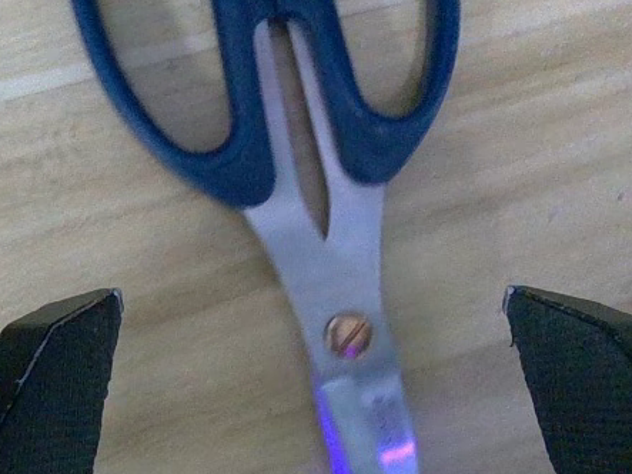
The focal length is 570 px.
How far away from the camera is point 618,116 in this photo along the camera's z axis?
0.146 metres

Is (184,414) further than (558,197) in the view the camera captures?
No

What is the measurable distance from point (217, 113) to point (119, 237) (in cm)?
3.5

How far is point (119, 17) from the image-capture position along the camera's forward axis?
118 millimetres

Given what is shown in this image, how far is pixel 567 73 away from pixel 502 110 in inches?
0.78

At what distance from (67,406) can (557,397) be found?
7.5cm

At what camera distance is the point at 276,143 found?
120mm

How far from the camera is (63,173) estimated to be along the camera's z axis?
11.6 cm

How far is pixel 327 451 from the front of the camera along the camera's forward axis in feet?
0.410

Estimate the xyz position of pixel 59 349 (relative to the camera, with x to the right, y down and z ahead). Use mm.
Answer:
(-35, 15, 73)

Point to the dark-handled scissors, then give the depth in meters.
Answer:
[293,126], 0.123 meters

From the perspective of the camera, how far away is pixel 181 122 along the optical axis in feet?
0.395

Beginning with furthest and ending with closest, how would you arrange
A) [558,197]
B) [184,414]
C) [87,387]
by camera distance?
[558,197]
[184,414]
[87,387]

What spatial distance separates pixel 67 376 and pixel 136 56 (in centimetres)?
7.3

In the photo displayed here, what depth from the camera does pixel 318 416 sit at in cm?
12.4

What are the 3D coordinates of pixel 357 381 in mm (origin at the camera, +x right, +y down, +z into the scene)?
(9, 31, 121)

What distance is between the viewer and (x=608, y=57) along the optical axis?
0.145 m

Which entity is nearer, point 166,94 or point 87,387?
point 87,387
